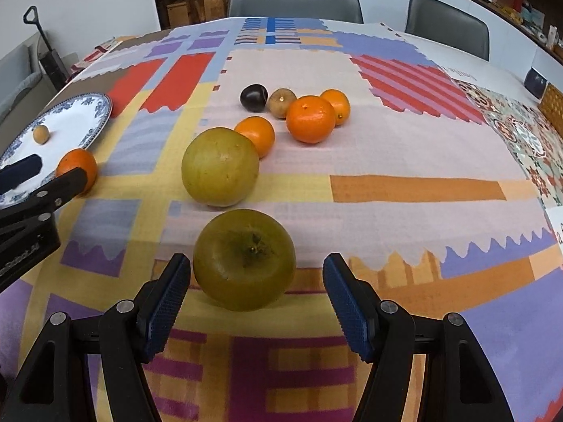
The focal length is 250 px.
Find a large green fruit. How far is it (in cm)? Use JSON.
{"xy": [244, 259], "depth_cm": 9.8}
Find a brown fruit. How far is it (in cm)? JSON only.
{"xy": [282, 104], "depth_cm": 20.9}
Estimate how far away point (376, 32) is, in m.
0.453
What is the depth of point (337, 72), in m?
0.292
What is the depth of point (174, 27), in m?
1.079
